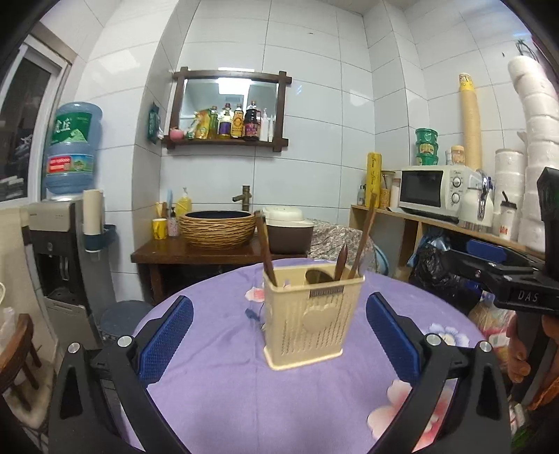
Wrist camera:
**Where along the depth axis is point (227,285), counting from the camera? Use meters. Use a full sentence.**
The camera sees point (227,285) at a depth of 0.577 m.

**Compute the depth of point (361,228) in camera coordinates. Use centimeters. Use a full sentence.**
The estimated depth of point (361,228) from the camera is 151.1 cm.

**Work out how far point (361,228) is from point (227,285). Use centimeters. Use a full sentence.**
The direct distance between point (361,228) and point (227,285) works out to 121.0 cm.

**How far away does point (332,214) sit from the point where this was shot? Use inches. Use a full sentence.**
Point (332,214) sits 57.6 in from the camera.

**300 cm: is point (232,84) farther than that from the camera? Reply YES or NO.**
NO

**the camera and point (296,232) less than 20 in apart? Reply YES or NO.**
NO

